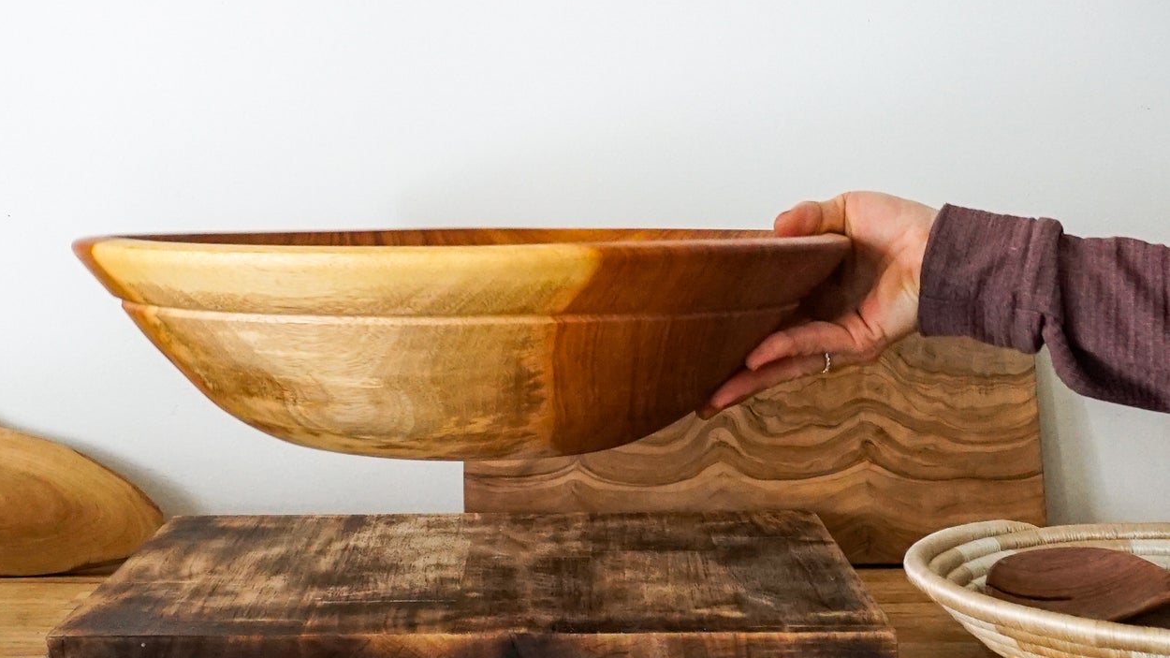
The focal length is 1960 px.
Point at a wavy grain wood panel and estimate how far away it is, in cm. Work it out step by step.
Position in the image: (826, 454)
Opposite edges: (465, 490), (1038, 430)
Size in the image = √((1038 - 465)² + (490 - 430)²) = 576 px
True size ≈ 41.1 cm
Depth = focal length × true size / size in the image = 1960 × 41.1 / 576 = 139.9 cm
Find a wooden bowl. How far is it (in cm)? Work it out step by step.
Position in the image: (460, 328)
Opposite edges: (141, 328), (833, 268)
Size in the image = √((833 - 141)² + (328 - 268)²) = 695 px
True size ≈ 35.8 cm
Depth = focal length × true size / size in the image = 1960 × 35.8 / 695 = 101.0 cm
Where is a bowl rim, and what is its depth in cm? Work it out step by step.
Position in the image: (532, 241)
Opposite edges: (72, 247), (845, 237)
Size in the image = √((845 - 72)² + (247 - 237)²) = 773 px
True size ≈ 48.0 cm
Depth = focal length × true size / size in the image = 1960 × 48.0 / 773 = 121.7 cm
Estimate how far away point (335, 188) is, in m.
1.455
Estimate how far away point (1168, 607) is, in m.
1.122
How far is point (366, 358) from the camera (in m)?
0.997
